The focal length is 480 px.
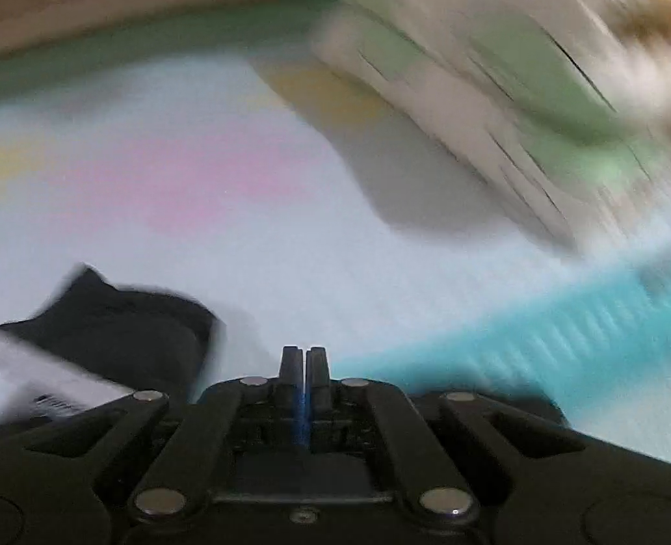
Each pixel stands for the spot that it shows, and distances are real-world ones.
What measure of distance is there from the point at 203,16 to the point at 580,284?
40.46 inches

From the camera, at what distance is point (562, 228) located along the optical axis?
381 millimetres

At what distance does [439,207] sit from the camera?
1.414ft

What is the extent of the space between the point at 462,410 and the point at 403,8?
456mm

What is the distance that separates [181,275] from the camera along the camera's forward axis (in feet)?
1.228

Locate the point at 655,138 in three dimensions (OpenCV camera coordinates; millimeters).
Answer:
(284, -115, 353)

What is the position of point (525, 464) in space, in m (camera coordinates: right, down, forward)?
(0.029, 0.029, 0.066)

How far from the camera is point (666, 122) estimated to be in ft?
1.077

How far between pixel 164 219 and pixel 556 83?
35.3 centimetres

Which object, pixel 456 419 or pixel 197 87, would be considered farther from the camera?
pixel 197 87

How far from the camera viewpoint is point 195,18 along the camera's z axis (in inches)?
38.92

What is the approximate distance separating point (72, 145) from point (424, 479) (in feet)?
2.123

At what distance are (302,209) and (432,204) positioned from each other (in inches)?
4.61

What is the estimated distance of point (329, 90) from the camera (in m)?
0.659

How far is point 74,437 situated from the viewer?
72 millimetres

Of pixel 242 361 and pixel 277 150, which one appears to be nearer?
pixel 242 361

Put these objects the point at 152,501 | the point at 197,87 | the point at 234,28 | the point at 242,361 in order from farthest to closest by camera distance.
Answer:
the point at 234,28 > the point at 197,87 > the point at 242,361 > the point at 152,501

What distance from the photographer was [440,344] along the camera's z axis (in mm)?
314

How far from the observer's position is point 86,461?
0.208 feet

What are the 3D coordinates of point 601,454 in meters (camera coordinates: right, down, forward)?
(0.042, 0.029, 0.065)

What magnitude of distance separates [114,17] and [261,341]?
3.260ft

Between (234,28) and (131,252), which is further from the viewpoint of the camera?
(234,28)

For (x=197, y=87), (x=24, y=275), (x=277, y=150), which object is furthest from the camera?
(x=197, y=87)
